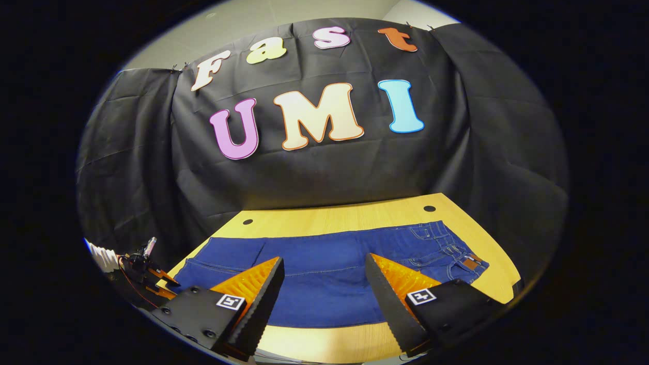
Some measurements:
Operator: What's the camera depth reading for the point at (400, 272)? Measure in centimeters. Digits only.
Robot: 10.2
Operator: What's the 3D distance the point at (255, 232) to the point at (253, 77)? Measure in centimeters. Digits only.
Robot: 90.6
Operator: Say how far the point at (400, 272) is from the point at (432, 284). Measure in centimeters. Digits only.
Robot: 3.2
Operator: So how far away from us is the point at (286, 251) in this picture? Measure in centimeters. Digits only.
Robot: 50.2
